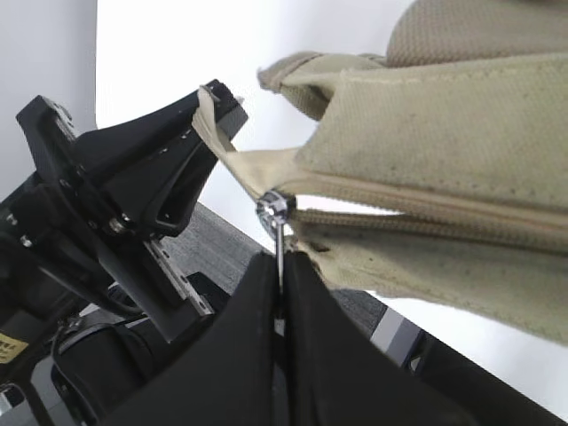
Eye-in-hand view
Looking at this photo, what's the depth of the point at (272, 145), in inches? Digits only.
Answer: 16.8
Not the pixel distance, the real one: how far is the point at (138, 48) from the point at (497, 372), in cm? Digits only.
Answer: 49.9
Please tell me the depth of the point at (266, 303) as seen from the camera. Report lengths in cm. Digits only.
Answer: 9.0
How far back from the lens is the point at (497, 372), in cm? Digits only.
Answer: 34.5
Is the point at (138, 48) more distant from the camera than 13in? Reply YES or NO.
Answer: YES
